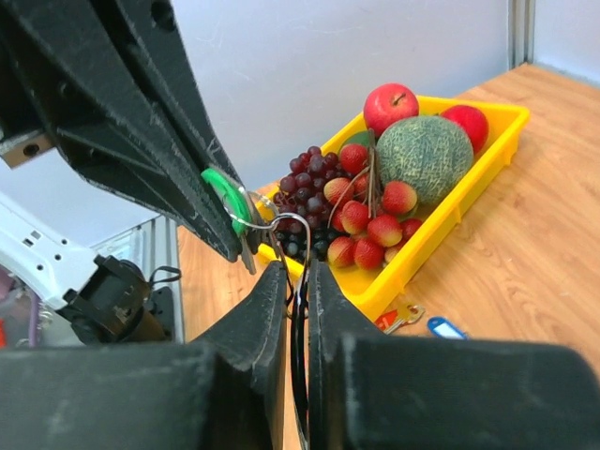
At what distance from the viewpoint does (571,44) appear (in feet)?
2.142

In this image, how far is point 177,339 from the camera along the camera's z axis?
1.709 feet

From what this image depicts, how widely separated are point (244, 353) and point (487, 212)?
50.5 centimetres

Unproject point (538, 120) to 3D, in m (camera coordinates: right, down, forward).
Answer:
(0.360, -0.157, 0.603)

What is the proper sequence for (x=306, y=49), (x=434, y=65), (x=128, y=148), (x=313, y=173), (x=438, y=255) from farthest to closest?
(x=434, y=65)
(x=306, y=49)
(x=313, y=173)
(x=438, y=255)
(x=128, y=148)

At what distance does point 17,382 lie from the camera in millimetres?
32

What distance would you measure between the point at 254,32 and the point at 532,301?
530mm

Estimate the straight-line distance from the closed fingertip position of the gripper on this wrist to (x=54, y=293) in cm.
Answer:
34.7

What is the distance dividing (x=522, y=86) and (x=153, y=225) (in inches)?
27.47

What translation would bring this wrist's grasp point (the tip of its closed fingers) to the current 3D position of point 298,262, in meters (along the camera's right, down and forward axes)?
(0.005, 0.031, 0.361)

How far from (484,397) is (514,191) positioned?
555mm

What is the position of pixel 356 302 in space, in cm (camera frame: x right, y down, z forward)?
(5.6, 7.7, 39.9)

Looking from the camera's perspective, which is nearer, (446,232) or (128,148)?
(128,148)

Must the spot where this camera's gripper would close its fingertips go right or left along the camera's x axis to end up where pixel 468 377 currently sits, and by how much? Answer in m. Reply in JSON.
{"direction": "right", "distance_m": 0.020}

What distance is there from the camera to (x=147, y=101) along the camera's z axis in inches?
4.90

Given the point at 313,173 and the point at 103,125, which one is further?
the point at 313,173

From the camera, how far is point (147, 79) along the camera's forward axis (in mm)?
126

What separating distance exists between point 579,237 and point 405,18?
1.474 ft

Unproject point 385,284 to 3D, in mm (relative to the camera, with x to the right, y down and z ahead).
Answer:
(87, 60, 409)

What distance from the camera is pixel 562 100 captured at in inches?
24.34

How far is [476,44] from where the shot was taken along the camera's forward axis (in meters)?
0.734

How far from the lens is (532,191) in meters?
0.507

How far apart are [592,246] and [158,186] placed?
1.500ft

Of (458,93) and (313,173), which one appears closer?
(313,173)

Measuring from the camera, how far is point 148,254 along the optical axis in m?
0.683

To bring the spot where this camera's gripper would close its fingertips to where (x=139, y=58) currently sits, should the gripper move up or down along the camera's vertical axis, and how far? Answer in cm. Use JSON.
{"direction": "up", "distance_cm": 6.9}

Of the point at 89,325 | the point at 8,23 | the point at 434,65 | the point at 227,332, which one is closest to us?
the point at 227,332
